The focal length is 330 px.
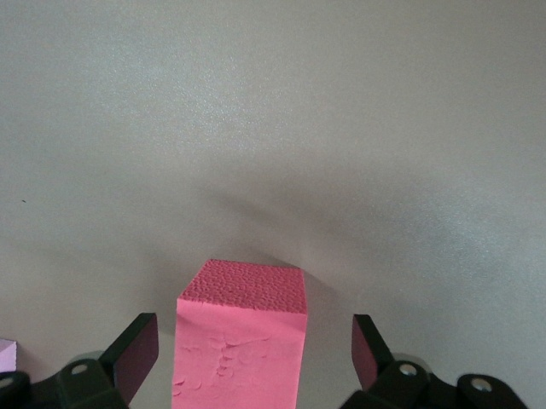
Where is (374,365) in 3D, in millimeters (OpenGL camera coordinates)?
(35, -56, -117)

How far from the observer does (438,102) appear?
0.617ft

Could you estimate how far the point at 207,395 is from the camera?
0.517 feet

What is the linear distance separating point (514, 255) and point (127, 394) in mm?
220

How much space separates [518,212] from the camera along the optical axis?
0.644 feet

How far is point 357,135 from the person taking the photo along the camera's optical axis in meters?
0.193

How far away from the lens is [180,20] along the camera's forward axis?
0.610 ft

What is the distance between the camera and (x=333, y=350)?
215 mm

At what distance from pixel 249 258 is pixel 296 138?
79 millimetres

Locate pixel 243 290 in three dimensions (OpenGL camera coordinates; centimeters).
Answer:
(-1.6, -4.2, -16.8)

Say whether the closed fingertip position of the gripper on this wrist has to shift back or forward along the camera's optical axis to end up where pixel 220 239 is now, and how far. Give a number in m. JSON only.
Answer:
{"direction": "forward", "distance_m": 0.041}

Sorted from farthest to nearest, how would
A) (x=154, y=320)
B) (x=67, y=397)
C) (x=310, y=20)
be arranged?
(x=310, y=20)
(x=154, y=320)
(x=67, y=397)

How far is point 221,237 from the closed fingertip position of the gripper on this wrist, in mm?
64

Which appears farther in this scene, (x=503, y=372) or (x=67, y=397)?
(x=503, y=372)

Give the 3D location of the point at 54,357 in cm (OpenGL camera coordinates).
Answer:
(-15.0, -10.2, -22.3)

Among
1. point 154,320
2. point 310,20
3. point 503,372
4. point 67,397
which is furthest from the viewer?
point 503,372

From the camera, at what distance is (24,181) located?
0.204 metres

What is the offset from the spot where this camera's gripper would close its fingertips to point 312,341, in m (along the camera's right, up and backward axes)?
(0.034, -0.024, -0.050)

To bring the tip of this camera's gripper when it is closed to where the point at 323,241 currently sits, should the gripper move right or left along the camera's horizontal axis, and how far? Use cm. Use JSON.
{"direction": "right", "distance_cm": 4.0}

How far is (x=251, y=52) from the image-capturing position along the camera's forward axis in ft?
0.615

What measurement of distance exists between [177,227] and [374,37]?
16.0 centimetres

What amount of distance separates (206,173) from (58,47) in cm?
11.2

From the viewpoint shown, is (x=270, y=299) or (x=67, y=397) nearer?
(x=67, y=397)

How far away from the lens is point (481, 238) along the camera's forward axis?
7.86 inches

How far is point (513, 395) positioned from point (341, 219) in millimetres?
121

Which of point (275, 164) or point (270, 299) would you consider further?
point (275, 164)

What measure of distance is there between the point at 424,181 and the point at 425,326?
0.093 m
